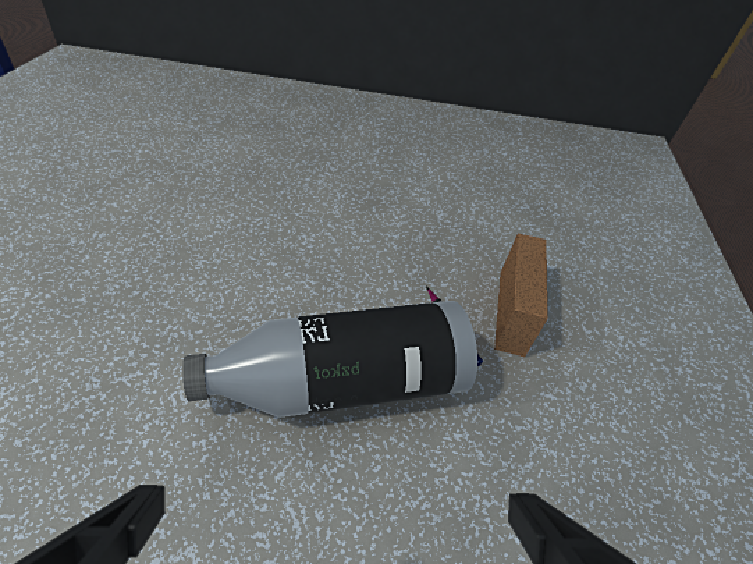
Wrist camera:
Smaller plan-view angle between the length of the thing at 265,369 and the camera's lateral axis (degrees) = 14
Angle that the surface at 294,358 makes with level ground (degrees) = 27
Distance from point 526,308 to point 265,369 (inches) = 7.7
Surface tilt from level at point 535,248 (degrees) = 0
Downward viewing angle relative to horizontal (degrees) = 45
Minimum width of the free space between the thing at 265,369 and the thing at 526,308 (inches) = 1.8
